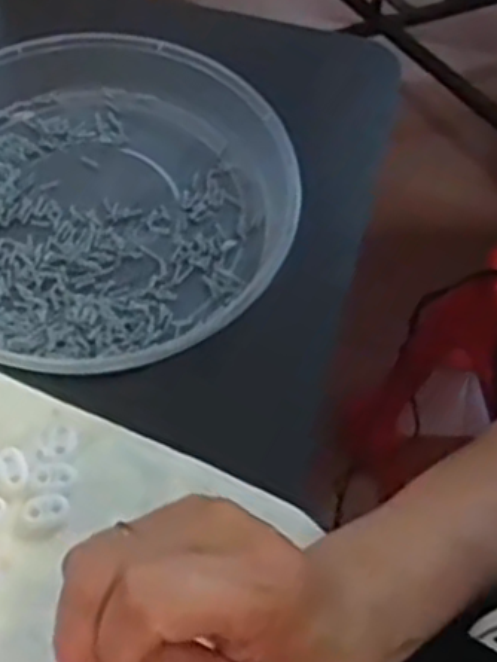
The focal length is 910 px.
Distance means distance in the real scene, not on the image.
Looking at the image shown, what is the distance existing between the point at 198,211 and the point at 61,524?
19.5 cm

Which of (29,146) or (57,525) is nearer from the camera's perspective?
(57,525)

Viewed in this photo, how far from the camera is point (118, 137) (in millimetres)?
561

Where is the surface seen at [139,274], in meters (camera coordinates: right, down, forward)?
(-0.061, -0.031, 0.508)

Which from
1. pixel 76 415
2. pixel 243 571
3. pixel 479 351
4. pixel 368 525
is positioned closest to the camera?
pixel 243 571

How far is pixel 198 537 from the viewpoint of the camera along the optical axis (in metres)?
0.306

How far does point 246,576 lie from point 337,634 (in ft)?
0.145

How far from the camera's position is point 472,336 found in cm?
93.9

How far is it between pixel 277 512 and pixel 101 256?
0.168m

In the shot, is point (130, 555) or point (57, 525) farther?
point (57, 525)

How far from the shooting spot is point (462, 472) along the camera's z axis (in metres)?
0.428

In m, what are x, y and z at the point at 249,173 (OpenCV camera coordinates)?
(0.000, -0.095, 0.545)

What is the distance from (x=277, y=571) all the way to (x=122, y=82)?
0.375m

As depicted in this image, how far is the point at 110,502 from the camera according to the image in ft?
1.444

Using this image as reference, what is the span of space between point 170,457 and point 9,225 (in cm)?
16.8

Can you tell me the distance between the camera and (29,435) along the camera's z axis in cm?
45.5

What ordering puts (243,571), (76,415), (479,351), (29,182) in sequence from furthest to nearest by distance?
(479,351), (29,182), (76,415), (243,571)

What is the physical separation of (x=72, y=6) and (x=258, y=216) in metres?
0.882

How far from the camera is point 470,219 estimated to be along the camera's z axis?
151.3cm

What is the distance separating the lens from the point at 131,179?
0.542 meters

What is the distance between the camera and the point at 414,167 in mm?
1516

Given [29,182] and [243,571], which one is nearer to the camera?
[243,571]

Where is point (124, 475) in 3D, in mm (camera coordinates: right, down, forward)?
(-60, 68, 449)
